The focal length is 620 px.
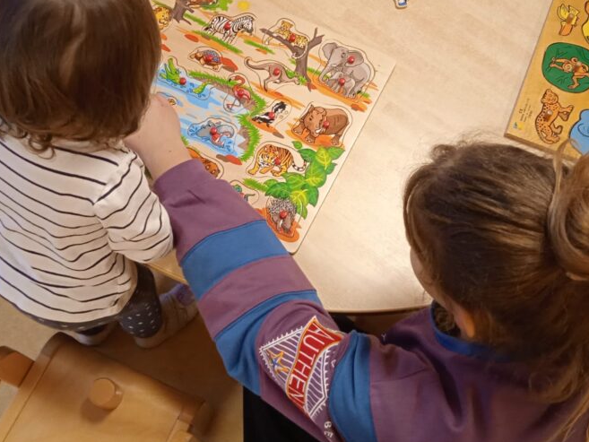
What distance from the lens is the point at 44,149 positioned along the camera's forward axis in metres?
0.63

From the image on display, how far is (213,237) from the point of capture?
718 mm

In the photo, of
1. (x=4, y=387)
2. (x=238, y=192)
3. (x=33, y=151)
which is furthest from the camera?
(x=4, y=387)

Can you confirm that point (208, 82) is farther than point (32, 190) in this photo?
Yes

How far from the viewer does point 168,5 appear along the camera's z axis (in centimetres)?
87

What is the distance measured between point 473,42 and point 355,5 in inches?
7.0

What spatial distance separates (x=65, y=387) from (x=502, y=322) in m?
0.65

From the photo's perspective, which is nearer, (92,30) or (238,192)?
(92,30)

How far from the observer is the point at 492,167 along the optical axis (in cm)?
52

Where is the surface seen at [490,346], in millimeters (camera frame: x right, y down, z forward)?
(187, 119, 594)

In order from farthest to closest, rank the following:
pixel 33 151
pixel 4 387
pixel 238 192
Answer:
pixel 4 387, pixel 238 192, pixel 33 151

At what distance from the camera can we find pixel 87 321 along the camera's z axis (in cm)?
93

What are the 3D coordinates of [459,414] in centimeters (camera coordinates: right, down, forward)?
(16, 18, 59)

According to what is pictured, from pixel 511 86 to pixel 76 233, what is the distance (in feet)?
1.98

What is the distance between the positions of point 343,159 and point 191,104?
22 cm

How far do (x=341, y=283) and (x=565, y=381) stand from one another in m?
0.28

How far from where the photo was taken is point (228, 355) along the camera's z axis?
0.71 meters

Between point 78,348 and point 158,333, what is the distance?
1.10 feet

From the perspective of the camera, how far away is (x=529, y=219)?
19.5 inches

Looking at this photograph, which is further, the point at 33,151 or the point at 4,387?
the point at 4,387

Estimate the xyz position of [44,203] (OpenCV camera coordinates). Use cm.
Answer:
(-28, -2, 69)

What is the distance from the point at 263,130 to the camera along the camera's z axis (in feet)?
2.66

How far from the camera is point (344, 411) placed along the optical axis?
24.9 inches
